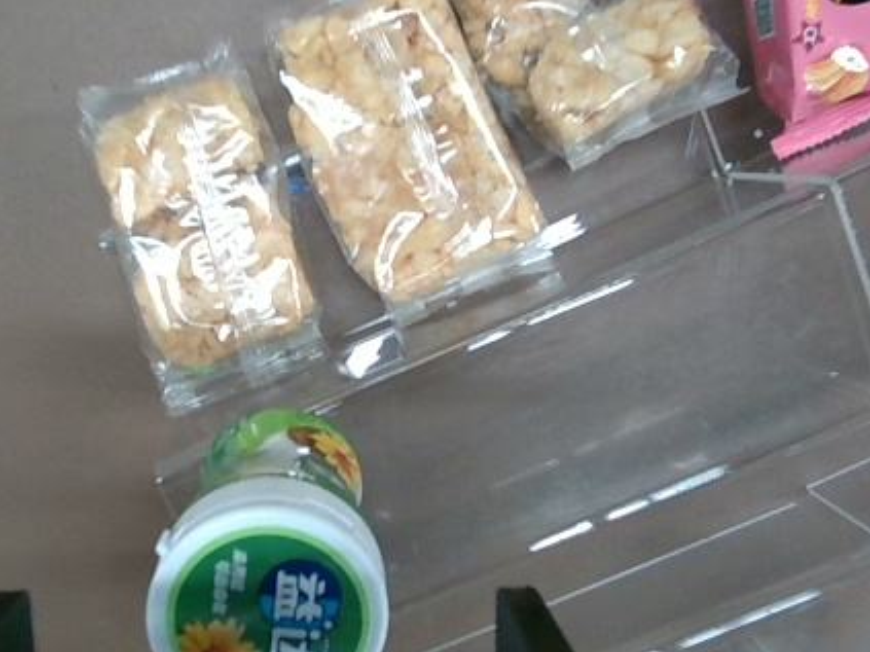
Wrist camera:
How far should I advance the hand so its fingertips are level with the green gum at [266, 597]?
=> 0.02m in the pointing direction.
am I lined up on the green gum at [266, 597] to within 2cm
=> yes
